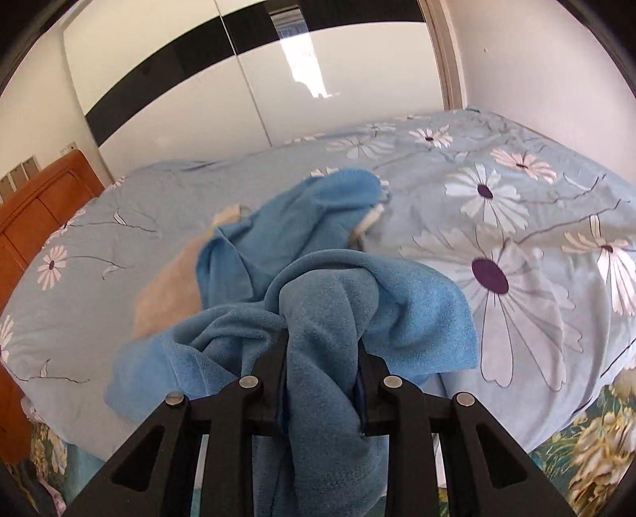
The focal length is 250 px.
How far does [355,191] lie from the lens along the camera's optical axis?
0.344m

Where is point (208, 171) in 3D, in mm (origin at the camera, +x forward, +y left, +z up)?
(933, 475, 452)

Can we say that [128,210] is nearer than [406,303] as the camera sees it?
No

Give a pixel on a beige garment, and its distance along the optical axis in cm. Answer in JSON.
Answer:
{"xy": [171, 294], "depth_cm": 30.4}

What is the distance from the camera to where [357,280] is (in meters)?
0.124

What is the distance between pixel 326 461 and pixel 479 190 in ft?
1.570

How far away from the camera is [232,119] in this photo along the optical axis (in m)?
1.034

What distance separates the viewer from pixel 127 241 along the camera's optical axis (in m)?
0.631

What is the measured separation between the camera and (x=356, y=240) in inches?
12.98

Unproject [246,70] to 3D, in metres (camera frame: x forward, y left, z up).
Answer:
(0.861, 0.350, 1.005)

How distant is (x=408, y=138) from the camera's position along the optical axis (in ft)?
1.980

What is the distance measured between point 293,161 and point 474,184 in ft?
1.764

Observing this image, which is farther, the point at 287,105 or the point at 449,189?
the point at 287,105

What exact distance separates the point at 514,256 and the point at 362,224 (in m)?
0.215

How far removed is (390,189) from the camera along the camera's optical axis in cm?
43.2

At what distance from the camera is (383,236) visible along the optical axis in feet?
1.074

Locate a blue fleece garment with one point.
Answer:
(310, 278)

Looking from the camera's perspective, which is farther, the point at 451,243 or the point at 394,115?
the point at 394,115

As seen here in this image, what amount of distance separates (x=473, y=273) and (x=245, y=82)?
1283mm

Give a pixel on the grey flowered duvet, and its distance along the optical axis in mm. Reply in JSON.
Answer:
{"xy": [516, 222], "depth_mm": 290}
